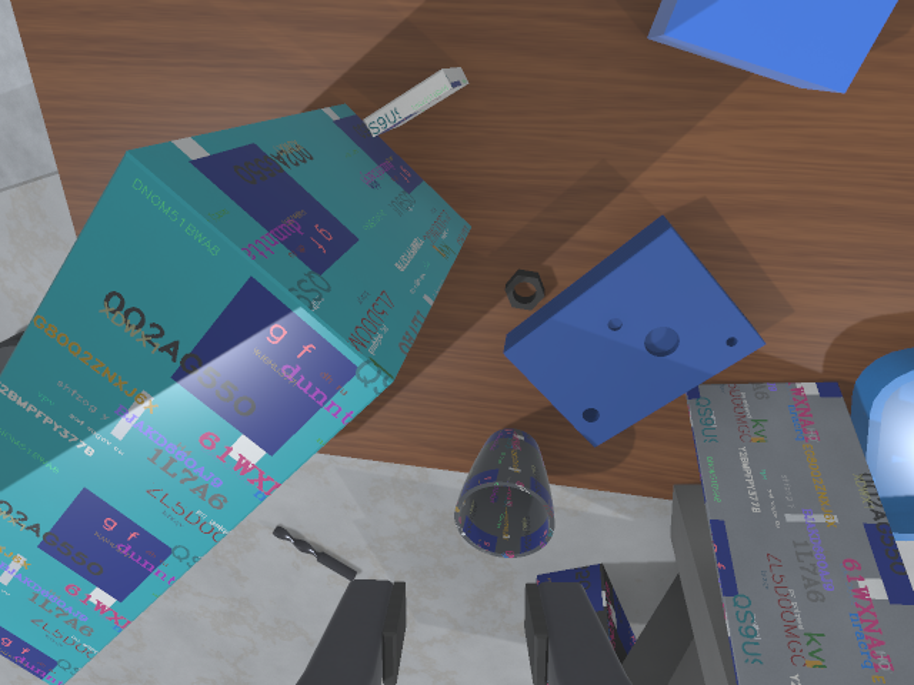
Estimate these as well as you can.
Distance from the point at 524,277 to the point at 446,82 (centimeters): 11.2 cm
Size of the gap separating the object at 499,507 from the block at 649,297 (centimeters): 3.0 cm
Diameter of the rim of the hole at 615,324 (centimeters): 0.7 cm
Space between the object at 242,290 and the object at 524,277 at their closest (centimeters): 3.5 cm
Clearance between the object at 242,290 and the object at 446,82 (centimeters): 1.3 cm
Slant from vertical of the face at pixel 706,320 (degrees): 90°
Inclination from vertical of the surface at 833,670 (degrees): 27°
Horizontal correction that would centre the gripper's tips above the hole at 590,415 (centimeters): 9.6 cm
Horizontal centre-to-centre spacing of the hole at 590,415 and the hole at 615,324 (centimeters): 5.8 cm
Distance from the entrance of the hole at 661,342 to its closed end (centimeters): 0.5 cm
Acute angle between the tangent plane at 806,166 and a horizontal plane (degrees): 0°
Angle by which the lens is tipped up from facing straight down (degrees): 28°
